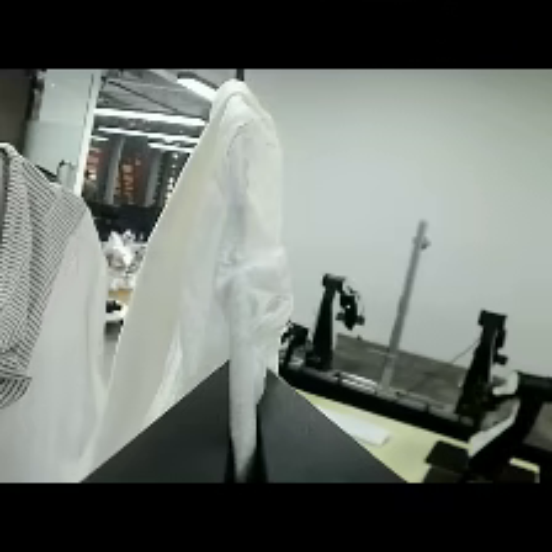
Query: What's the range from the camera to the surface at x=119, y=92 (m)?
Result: Depth: 4.95 meters.
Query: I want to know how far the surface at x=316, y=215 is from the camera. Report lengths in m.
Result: 3.64 meters.
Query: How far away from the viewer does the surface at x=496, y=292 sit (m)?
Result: Estimated at 3.31 meters.
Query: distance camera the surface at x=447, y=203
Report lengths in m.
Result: Looks like 3.38 meters.
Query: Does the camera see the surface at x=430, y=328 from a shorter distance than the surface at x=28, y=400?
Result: no
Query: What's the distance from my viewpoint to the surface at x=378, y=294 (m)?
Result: About 3.53 meters.
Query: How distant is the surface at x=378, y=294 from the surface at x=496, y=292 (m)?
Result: Roughly 0.67 meters.
